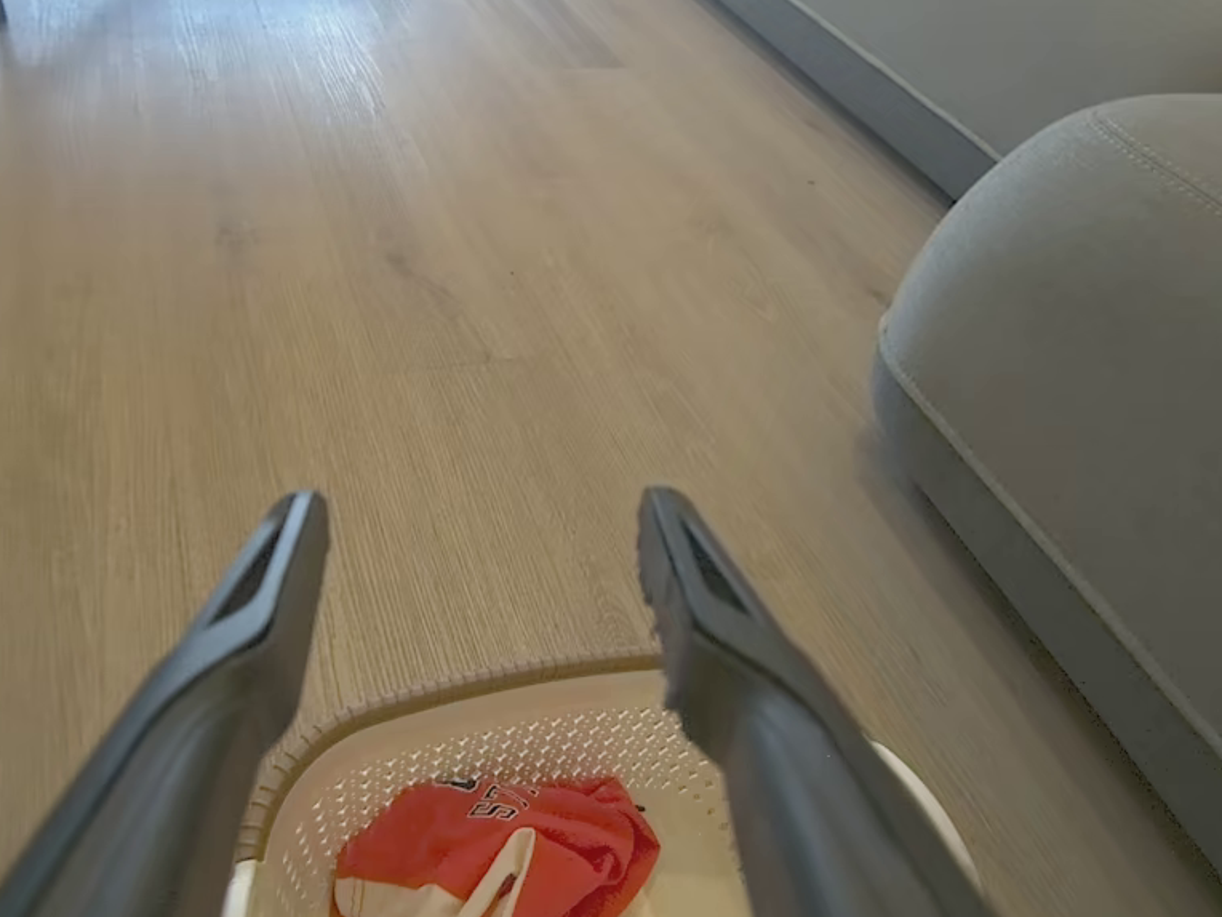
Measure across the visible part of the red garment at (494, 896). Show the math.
Physical span ≈ 15.9 cm
Endpoints: (333, 896), (634, 896)
Span in the image = 634 − 333 = 301 px
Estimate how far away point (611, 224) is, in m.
0.935
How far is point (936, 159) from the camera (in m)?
1.062
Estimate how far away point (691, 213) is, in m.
0.977
